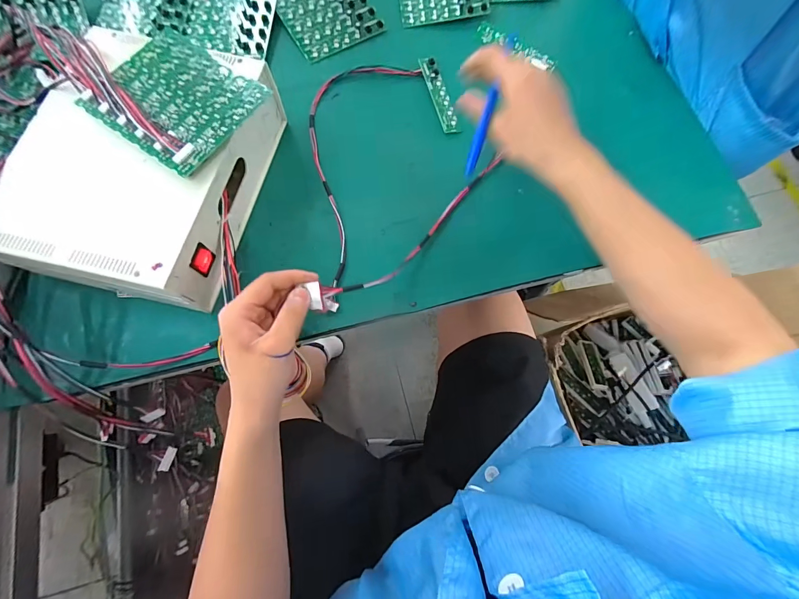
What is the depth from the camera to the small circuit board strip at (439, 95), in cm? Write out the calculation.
Edge pixels: (425, 58), (453, 133)
Physical size parallel to the image plane ≈ 10.3 cm
Size in pixels = sqrt((453 - 425)^2 + (133 - 58)^2) = 80 px
Focal length ≈ 350 px
Distance from the camera = focal length * physical size / size in pixels = 350 * 10.3 / 80 = 45.1 cm
